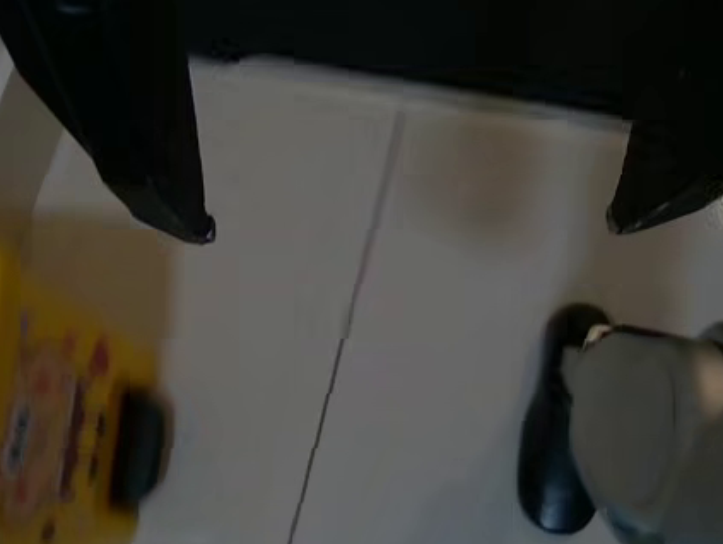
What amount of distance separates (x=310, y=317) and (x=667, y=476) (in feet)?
1.219

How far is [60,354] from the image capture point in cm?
35.1

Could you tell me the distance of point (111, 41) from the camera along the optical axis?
2.80 inches

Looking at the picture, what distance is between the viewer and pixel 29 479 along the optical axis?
12.58 inches

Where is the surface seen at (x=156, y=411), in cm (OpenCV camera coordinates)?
(-15.9, 10.8, 52.0)

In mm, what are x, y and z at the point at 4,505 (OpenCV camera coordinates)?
(-162, 106, 298)

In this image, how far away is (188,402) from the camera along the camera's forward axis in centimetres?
55.4

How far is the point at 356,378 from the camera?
55.8cm

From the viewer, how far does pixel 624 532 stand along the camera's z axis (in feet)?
0.893

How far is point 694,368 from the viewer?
0.234m

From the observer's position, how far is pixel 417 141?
61.6 centimetres

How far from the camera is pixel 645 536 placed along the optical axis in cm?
25.4

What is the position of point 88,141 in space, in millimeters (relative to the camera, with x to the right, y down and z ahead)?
(-32, -15, 81)
